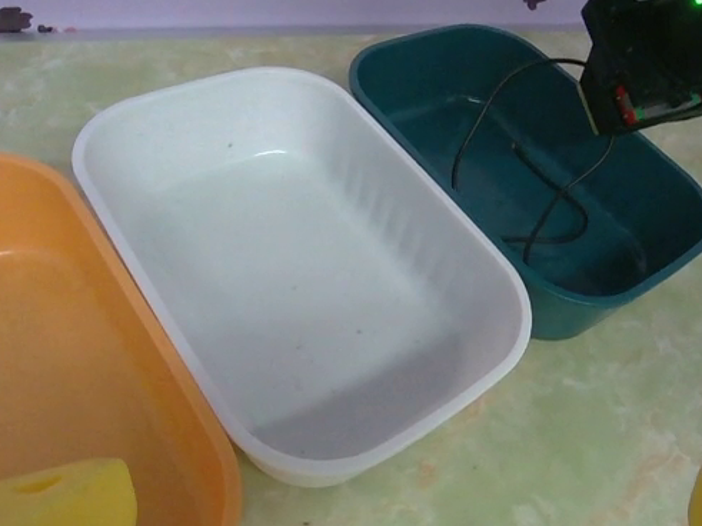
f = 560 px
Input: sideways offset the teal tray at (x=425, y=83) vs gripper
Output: The sideways correction needed to align the end effector with the teal tray at (x=425, y=83) is 0.7 cm to the right.
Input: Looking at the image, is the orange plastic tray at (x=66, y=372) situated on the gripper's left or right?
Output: To center on the orange plastic tray at (x=66, y=372), the arm must translate left.
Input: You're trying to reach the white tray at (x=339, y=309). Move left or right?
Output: With the gripper as reference, the white tray at (x=339, y=309) sits to the left.
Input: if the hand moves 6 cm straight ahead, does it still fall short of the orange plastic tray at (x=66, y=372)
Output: yes
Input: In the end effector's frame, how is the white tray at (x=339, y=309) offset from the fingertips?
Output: The fingertips will meet the white tray at (x=339, y=309) after a gripper-frame move of 4.4 cm to the left, 10.5 cm down and 21.3 cm forward.
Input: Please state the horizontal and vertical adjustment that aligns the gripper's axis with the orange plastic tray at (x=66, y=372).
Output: To line the gripper up with the orange plastic tray at (x=66, y=372) in its own frame, it should move 17.3 cm to the left and 10.4 cm down.
